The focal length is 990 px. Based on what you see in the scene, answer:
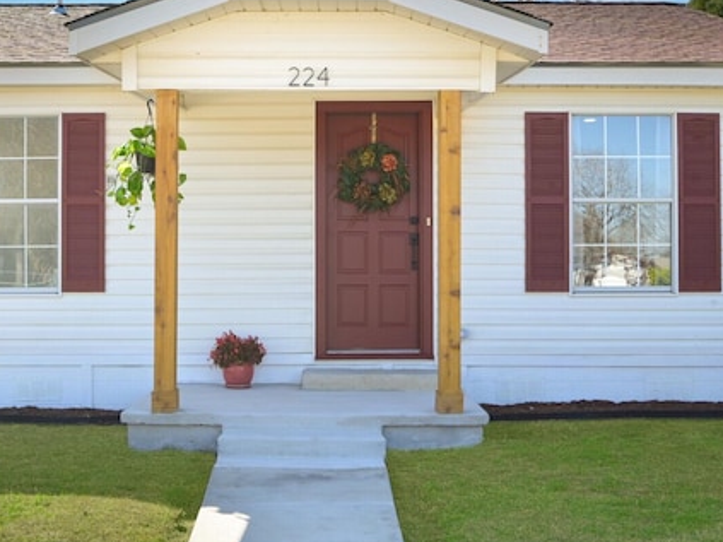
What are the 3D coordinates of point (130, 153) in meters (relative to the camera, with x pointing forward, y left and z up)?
(7.06, 1.66, 0.85)

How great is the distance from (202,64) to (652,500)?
12.6ft

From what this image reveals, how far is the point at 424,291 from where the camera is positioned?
8.40 meters

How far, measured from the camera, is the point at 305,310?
832cm

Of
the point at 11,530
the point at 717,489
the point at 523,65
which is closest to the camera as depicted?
the point at 11,530

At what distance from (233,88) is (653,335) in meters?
4.24

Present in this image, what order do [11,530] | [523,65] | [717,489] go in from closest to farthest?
[11,530]
[717,489]
[523,65]

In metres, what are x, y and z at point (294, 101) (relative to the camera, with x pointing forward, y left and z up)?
(8.29, 0.56, 1.42)

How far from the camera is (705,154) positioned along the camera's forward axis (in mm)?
8479

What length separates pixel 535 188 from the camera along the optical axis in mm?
8379

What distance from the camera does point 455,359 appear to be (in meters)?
6.77

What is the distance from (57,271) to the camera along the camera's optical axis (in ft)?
27.0

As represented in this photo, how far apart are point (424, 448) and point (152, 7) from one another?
11.1 feet

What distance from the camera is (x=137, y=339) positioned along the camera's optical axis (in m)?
8.24

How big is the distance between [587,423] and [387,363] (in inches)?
64.2

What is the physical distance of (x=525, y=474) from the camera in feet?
19.4

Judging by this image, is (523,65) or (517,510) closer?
(517,510)

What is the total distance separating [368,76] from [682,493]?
10.5 ft

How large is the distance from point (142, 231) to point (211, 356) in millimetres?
1207

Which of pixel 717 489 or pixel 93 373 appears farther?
pixel 93 373

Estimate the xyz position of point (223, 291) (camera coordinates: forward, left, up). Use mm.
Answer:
(8292, 1164, -172)

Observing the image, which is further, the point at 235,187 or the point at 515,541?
the point at 235,187

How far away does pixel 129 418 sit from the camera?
21.5ft
